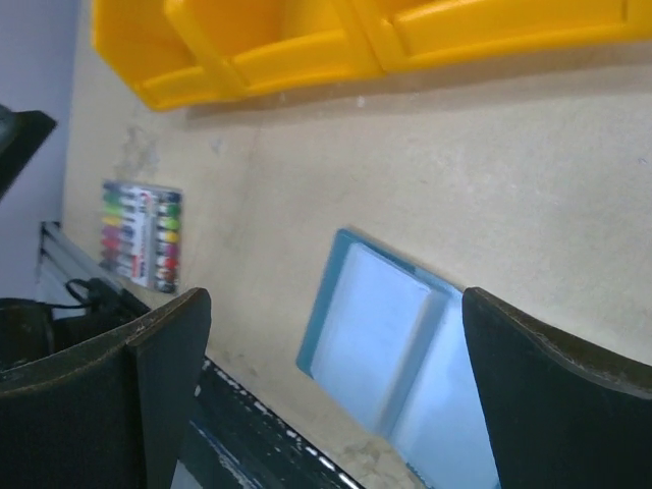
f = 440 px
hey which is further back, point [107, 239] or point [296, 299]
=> point [107, 239]
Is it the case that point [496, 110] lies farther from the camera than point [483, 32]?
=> yep
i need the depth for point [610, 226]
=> 0.183 metres
